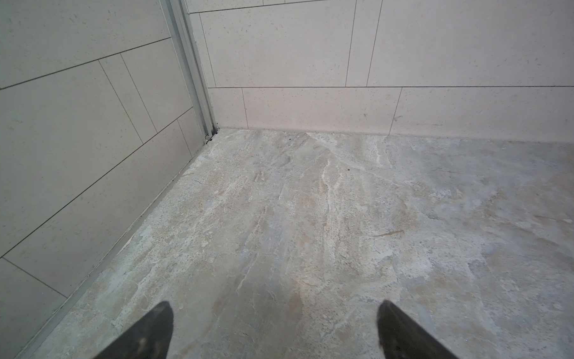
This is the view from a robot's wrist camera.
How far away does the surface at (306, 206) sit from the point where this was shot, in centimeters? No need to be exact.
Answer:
approx. 29 centimeters
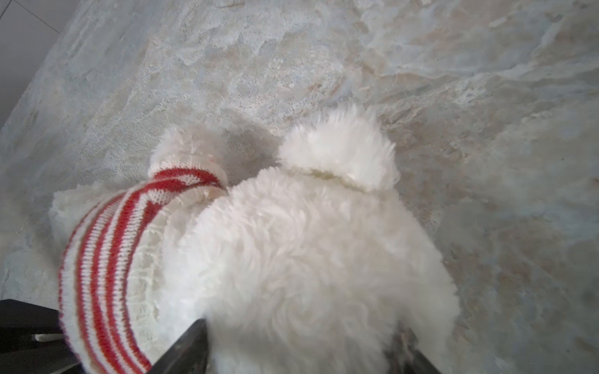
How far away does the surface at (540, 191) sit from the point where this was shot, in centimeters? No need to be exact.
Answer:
approx. 15 centimeters
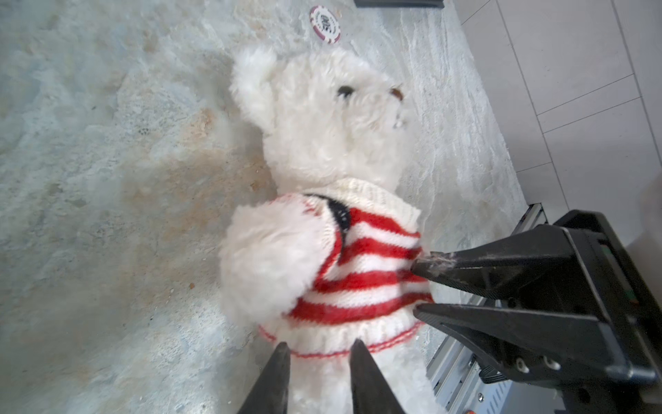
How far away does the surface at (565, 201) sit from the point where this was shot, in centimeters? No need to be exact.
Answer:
approx. 51 centimeters
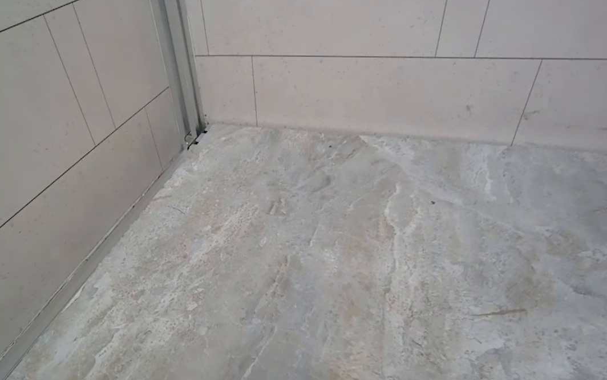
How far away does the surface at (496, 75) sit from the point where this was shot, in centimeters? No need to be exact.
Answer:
approx. 46 centimeters
